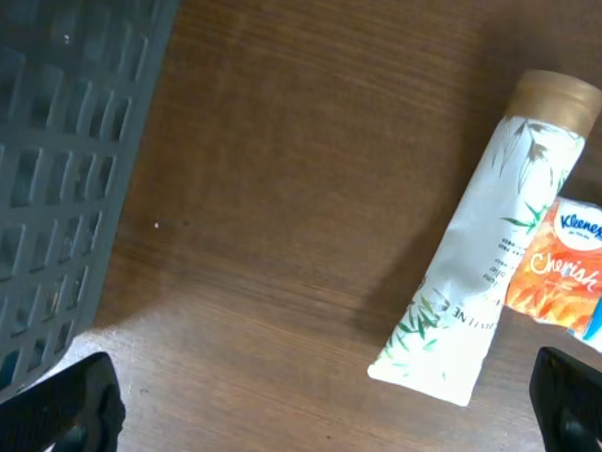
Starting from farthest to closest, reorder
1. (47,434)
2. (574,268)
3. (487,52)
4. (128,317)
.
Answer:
(128,317) → (487,52) → (574,268) → (47,434)

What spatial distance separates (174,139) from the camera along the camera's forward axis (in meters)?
0.307

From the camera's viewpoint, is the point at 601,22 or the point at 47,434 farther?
the point at 601,22

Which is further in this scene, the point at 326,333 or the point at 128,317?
the point at 128,317

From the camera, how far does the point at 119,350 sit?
32.6 centimetres

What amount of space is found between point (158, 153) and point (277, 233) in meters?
0.104

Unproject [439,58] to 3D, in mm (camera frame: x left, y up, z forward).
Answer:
(-93, 111, 274)

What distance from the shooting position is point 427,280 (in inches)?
10.49

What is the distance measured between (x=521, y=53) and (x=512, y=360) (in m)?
0.207

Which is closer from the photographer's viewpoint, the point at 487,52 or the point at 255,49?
the point at 487,52

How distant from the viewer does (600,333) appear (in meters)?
0.243

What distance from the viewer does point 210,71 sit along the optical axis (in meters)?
0.300

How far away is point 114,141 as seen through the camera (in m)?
0.269

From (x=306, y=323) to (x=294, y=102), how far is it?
155mm

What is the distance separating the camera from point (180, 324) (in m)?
0.317

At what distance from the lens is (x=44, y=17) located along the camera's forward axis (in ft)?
0.579

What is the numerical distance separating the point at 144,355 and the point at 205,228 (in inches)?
4.26

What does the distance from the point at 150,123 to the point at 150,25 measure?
0.067 meters

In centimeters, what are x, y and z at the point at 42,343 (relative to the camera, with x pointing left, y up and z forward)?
(15.2, -7.0, 25.6)

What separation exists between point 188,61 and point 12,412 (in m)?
0.276

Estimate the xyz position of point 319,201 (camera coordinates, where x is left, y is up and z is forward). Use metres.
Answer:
(-0.013, 0.017, 0.294)

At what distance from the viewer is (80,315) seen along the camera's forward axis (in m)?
0.301

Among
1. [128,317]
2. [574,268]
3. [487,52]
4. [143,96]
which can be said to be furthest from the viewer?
[128,317]
